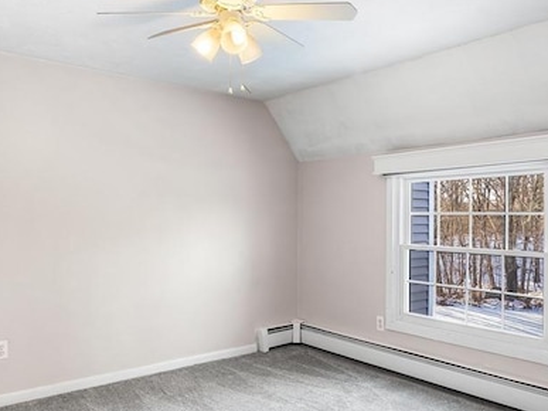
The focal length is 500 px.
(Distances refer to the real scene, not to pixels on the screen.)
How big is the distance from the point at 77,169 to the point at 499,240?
10.8 feet

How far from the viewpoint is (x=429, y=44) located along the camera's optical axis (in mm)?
3245

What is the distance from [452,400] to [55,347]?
2912mm

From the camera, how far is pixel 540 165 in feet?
11.0

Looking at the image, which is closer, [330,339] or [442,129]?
[442,129]

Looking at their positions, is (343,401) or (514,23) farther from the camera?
(343,401)

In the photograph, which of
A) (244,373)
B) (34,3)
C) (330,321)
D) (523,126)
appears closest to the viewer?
(34,3)

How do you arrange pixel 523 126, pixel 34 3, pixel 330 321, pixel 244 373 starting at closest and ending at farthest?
pixel 34 3 < pixel 523 126 < pixel 244 373 < pixel 330 321

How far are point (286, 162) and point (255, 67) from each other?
59.9 inches

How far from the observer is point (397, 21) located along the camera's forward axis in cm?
289

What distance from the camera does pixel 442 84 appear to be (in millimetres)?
3563

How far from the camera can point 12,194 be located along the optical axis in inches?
140

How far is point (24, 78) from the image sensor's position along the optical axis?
3621 millimetres

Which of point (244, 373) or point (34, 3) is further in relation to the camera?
point (244, 373)

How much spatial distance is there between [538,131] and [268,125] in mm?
2498

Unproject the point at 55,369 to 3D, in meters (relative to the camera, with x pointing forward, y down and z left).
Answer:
(3.69, 1.21, 1.61)

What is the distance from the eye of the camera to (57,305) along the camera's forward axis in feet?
12.2

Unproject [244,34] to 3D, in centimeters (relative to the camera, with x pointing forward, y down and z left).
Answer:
(243, -83, 14)

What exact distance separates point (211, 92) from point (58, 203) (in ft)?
5.48

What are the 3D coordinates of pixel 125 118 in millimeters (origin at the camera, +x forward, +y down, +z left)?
(4078, -706, 1205)

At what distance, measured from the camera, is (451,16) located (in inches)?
110

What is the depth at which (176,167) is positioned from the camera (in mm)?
4353

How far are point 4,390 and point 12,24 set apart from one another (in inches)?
95.4
